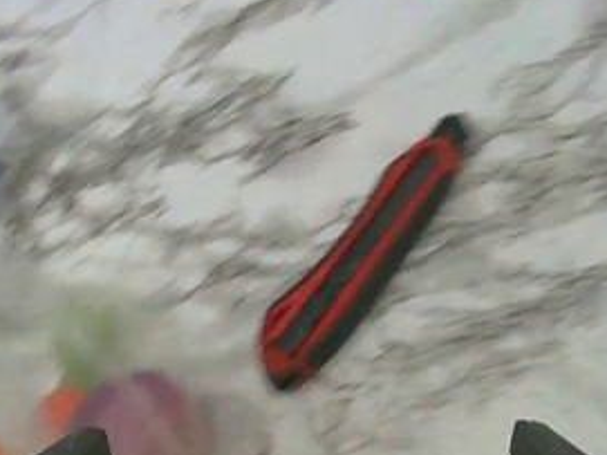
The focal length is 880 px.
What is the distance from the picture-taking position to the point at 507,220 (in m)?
0.418

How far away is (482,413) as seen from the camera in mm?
391

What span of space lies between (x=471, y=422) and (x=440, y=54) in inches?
7.60

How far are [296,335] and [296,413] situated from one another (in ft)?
0.134

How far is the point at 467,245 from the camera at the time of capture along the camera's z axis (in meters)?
0.423

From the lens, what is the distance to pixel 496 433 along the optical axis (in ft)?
1.263

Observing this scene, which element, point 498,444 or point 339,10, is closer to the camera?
point 498,444

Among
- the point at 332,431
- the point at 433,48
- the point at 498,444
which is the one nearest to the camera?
the point at 498,444

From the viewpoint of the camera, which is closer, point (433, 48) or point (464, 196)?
point (464, 196)

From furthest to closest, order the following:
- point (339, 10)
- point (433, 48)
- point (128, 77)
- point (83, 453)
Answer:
point (128, 77) → point (339, 10) → point (433, 48) → point (83, 453)

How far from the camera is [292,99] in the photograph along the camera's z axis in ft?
1.642

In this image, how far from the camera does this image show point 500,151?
1.420ft

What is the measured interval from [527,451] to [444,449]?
27.5 centimetres

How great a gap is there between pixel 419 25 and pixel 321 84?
0.201 ft

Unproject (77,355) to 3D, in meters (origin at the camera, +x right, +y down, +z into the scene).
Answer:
(-0.130, 0.074, 0.508)

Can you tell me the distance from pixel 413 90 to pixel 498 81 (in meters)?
0.045

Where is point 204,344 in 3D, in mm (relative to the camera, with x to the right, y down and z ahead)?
(-53, 63, 472)

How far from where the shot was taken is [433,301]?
421mm

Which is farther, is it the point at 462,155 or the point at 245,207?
the point at 245,207

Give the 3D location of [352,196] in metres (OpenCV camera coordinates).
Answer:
(0.026, -0.015, 0.461)

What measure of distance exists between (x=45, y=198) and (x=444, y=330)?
28.0 centimetres

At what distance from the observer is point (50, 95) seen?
59.1cm

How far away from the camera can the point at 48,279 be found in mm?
540
